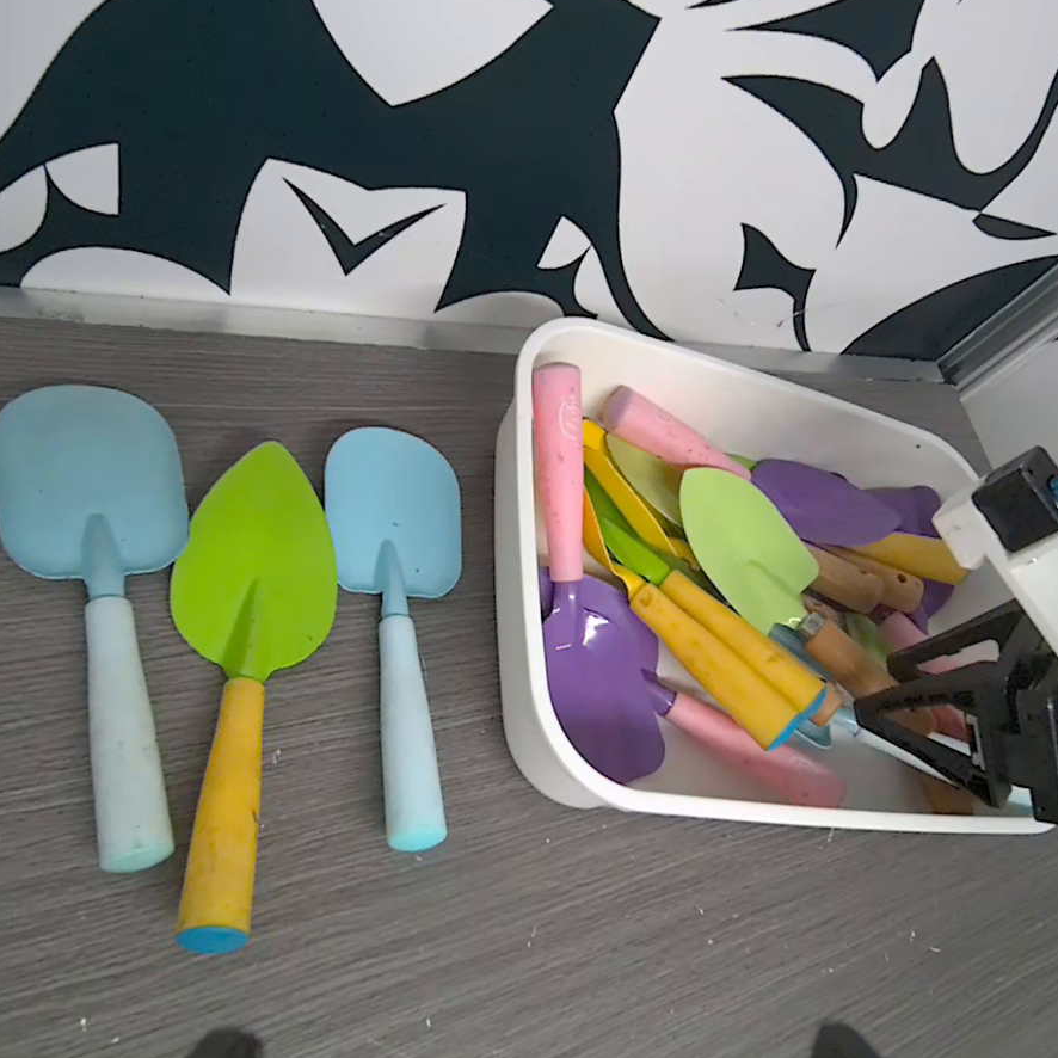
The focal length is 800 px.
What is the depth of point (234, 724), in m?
0.331
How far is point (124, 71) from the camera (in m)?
0.332
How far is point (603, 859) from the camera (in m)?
0.403
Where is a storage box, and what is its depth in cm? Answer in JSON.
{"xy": [751, 410], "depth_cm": 49.6}
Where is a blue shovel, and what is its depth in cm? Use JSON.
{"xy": [82, 455], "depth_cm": 35.0}
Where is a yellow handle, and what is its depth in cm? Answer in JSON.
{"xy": [219, 878], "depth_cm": 29.2}
